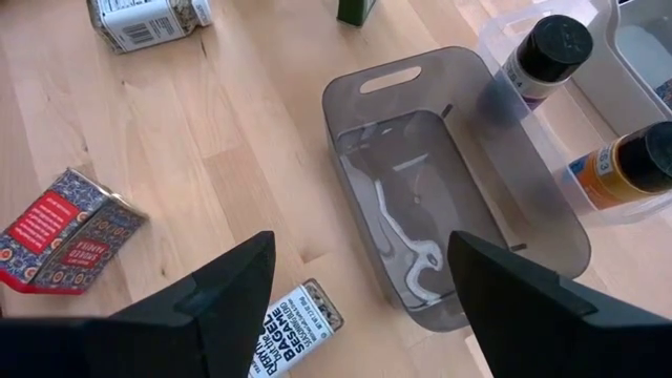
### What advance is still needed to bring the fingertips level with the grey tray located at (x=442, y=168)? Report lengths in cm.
22.3

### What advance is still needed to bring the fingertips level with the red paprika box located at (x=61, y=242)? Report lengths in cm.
10.5

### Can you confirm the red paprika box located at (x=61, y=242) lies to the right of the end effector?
Nope.

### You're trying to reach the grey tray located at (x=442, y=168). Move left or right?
right

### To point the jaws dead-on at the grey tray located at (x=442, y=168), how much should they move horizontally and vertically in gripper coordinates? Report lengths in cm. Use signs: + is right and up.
(9.5, -4.1)

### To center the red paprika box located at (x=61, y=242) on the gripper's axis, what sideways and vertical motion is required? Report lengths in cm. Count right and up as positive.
(-19.5, -5.7)

